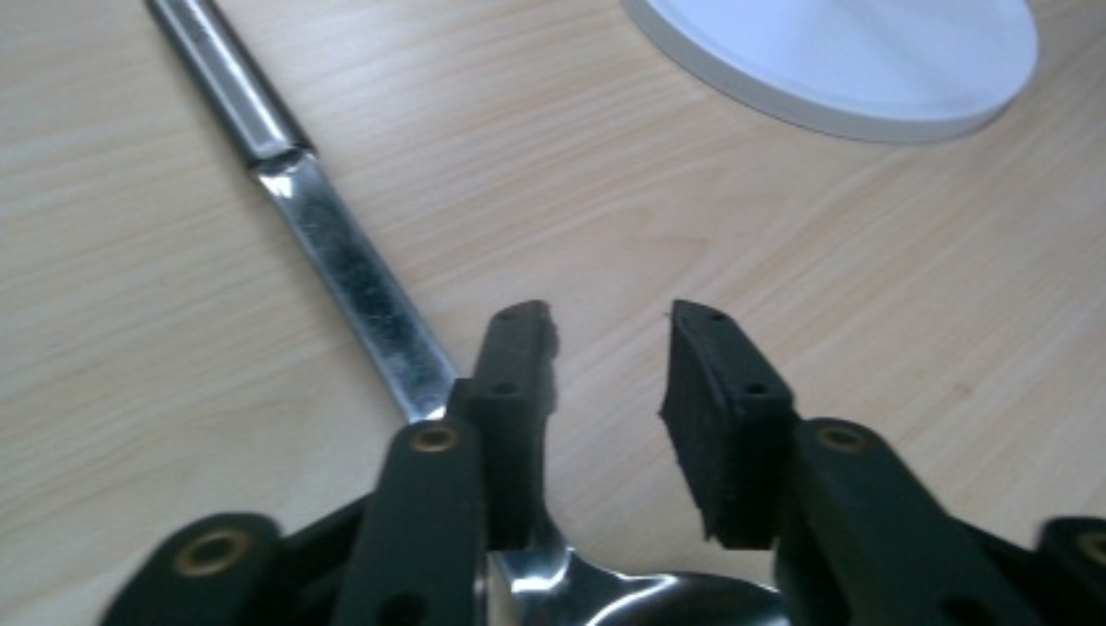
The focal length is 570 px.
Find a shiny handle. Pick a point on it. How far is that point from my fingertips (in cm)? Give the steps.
Where the fingertips would meet: at (601, 350), depth: about 11.4 cm
Shiny handle: at (262, 129), depth: about 17.4 cm
Forward = object depth - fingertip depth = 17.4 - 11.4 = 6.0 cm
Right of the fingertips: about -10.0 cm
Down from the fingertips: about -6.5 cm
Straight-line distance = sqrt(forward^2 + right^2 + down^2) = sqrt(6.0^2 + (-10.0)^2 + (-6.5)^2) = 13.4 cm
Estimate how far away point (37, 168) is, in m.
0.18
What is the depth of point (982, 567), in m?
0.05
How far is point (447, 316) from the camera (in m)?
0.17
